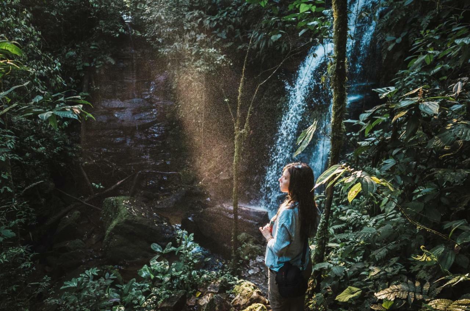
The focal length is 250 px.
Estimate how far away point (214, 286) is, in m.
3.797
